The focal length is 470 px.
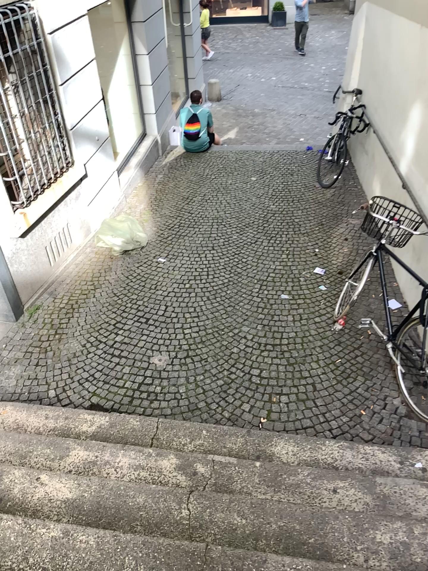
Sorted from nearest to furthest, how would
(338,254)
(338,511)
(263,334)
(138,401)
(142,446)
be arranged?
1. (338,511)
2. (142,446)
3. (138,401)
4. (263,334)
5. (338,254)

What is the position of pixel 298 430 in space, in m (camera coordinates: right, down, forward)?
(0.55, 0.96, 3.01)

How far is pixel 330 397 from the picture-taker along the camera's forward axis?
130 inches

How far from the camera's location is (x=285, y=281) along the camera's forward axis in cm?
452

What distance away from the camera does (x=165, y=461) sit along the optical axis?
256cm

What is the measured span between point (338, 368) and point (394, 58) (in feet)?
9.92

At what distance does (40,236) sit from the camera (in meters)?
4.23

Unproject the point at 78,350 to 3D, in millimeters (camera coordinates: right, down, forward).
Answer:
(-1077, 565, 3766)

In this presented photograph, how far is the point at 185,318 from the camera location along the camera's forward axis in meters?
4.09

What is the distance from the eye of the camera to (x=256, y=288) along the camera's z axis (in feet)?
14.6

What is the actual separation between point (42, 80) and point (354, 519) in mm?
3913

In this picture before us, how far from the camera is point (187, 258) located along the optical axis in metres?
4.87

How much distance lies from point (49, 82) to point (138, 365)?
2.53 metres

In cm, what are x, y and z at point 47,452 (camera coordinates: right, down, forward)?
(-92, 96, 262)

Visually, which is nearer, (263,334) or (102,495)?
(102,495)

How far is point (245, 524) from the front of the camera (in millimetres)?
2092

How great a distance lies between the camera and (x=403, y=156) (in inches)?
159

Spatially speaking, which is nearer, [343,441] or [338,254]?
[343,441]

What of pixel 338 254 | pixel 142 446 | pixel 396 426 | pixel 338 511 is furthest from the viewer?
pixel 338 254

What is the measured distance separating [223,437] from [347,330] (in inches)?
60.3

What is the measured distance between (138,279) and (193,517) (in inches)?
109

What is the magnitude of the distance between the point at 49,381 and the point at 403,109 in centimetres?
368

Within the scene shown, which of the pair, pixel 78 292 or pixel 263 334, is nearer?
pixel 263 334
